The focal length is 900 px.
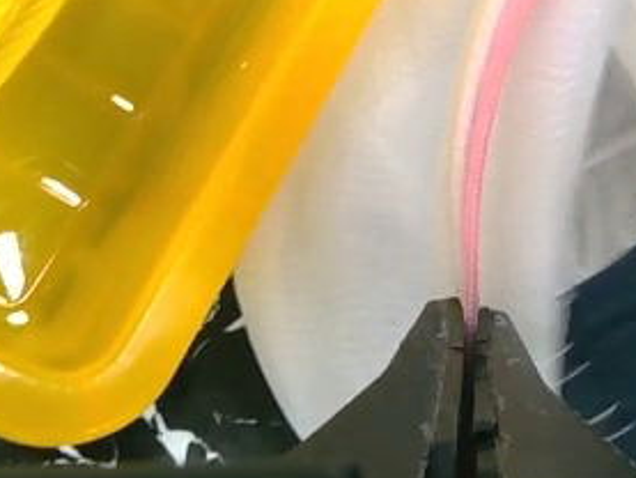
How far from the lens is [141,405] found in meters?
0.156

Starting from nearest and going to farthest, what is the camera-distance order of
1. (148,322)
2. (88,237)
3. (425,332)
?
1. (425,332)
2. (148,322)
3. (88,237)

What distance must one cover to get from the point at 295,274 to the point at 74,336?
48 mm

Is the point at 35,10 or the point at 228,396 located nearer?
the point at 35,10

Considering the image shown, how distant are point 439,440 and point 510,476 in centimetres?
1.2

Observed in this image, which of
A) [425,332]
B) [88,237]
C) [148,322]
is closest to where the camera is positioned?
[425,332]

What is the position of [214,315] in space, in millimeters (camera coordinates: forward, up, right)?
(224, -18, -24)

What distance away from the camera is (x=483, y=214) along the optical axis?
145 millimetres

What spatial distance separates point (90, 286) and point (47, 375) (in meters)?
0.048

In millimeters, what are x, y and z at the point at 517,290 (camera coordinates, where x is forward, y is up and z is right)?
(144, -8, 33)

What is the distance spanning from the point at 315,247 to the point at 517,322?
61mm

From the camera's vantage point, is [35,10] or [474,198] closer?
[474,198]

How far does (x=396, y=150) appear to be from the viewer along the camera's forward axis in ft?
0.590

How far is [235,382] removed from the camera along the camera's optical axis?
0.734ft

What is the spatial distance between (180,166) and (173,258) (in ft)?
0.116

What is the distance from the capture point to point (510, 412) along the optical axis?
0.095 meters

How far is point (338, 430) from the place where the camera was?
0.094m

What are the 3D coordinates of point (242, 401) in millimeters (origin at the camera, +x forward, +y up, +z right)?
(224, -39, -17)

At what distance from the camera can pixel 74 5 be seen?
217 millimetres

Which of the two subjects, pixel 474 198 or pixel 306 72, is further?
pixel 306 72

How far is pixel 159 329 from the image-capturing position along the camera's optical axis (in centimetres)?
15.8

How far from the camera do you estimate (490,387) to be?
0.105m

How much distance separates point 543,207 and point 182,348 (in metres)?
0.065
